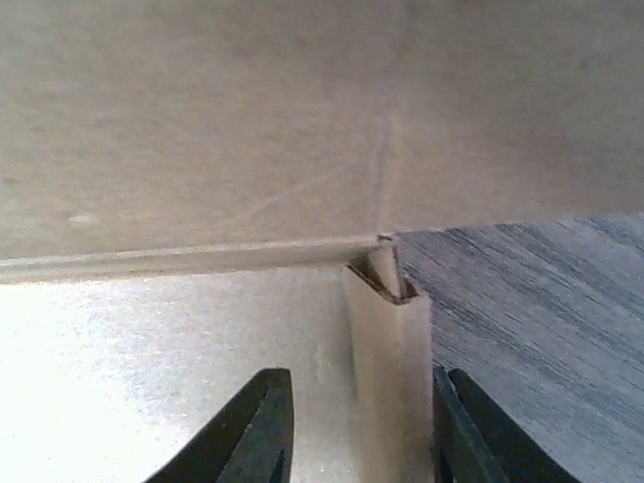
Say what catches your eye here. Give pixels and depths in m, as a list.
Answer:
- doubled-over wall strip [387, 372]: 0.093 m

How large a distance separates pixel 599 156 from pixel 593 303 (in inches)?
1.45

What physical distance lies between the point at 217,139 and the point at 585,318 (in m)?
0.101

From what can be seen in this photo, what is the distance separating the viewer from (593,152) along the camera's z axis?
0.380ft

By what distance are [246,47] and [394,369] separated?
8.0 cm

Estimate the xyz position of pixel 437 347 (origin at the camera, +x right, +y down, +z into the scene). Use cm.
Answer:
(2.8, 2.6, 12.4)

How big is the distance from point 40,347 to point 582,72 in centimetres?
14.5

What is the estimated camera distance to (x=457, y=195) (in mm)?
119

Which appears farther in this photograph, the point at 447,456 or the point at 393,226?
the point at 393,226

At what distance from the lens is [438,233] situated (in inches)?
4.77

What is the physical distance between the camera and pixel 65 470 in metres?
0.126

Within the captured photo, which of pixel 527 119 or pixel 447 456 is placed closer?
pixel 447 456

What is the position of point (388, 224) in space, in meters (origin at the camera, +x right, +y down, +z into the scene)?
(0.016, -0.004, 0.120)

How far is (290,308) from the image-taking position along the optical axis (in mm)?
120

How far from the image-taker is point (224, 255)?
4.70 inches

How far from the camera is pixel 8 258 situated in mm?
121

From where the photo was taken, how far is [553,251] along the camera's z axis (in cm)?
12.2
